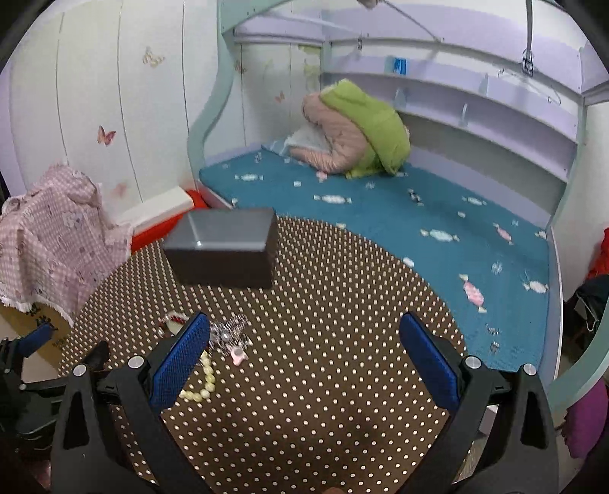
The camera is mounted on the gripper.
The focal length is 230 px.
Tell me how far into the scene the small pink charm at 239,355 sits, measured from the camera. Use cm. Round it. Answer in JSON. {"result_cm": 23}
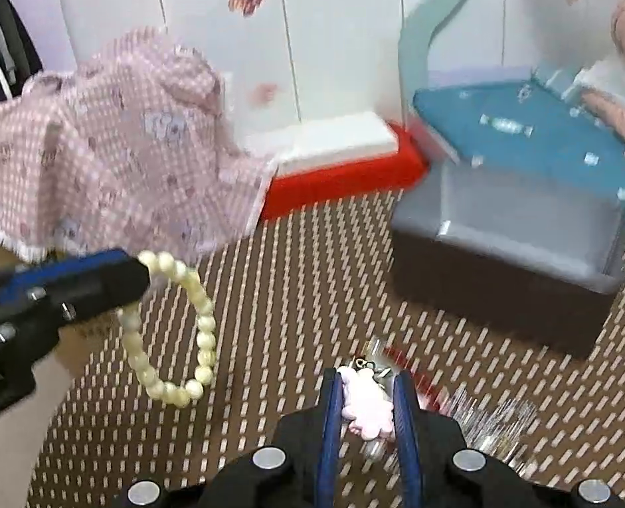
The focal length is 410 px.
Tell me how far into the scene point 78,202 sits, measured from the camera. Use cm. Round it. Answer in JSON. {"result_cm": 70}
